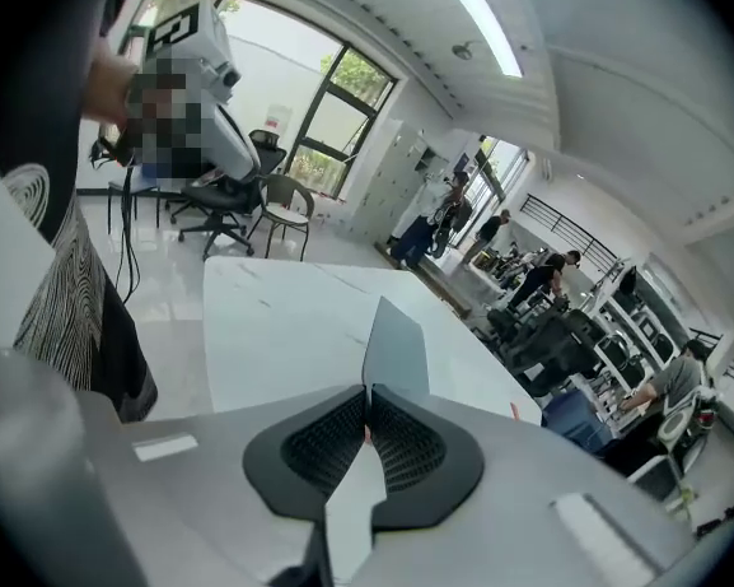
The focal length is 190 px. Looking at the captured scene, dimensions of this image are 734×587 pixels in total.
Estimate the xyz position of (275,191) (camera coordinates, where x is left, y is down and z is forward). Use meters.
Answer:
(0.863, -0.953, 1.587)

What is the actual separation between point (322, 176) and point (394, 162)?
1203mm

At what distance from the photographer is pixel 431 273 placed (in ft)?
9.60

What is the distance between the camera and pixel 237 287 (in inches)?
12.07

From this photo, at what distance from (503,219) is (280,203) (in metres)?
4.45

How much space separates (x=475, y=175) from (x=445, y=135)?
1838 mm

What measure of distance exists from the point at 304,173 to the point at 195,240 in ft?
6.52

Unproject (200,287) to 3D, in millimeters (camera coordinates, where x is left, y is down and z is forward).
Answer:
(1146, -42, 1086)

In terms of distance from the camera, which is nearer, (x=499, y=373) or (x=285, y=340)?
(x=285, y=340)

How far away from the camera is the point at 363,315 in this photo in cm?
42.3

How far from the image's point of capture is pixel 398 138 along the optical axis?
211.7 centimetres

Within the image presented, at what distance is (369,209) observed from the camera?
275.9cm

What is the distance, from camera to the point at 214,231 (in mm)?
1356

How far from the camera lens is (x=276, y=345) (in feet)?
0.87

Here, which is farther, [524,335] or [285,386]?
[524,335]

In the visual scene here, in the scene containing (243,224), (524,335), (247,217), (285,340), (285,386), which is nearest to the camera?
(285,386)

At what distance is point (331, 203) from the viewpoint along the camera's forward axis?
103.95 inches
